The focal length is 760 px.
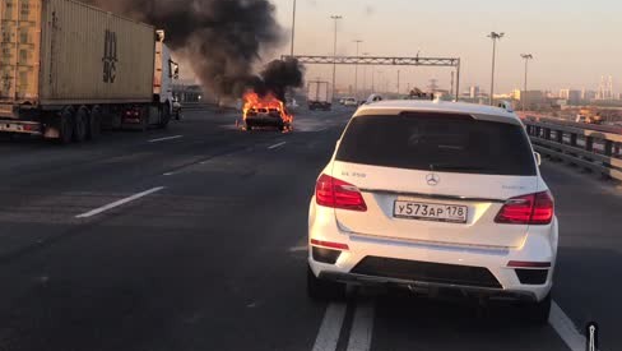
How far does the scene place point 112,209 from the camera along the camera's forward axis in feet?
30.9

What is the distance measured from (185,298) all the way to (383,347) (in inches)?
63.9

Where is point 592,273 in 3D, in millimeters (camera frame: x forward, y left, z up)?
(7297, -2575, -901)

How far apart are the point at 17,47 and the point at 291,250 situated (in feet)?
41.5

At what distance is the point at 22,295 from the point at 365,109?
2.88 m

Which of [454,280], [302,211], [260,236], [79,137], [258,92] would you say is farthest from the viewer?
[258,92]

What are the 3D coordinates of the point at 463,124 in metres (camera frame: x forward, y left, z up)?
(5.39, -1.05, 0.36)

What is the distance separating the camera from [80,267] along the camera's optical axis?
6.37 meters

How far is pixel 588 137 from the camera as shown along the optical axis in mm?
18483

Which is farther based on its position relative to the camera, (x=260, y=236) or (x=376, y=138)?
(x=260, y=236)

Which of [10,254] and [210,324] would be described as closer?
[210,324]

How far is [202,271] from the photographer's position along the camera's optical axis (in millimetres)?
6509

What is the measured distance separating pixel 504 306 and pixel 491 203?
1.19 meters

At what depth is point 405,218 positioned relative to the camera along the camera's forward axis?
5047 millimetres

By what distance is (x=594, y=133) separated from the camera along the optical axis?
17796 mm

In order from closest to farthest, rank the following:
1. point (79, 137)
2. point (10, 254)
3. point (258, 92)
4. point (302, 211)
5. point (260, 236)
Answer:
point (10, 254), point (260, 236), point (302, 211), point (79, 137), point (258, 92)

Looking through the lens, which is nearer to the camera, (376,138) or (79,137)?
(376,138)

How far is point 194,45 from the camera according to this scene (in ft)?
148

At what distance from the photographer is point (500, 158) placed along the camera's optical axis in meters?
5.22

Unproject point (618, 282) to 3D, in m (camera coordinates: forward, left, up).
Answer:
(6.96, -2.68, -0.93)

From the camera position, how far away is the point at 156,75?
29.1 metres

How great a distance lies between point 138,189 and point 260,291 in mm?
6022

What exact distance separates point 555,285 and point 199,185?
6967mm
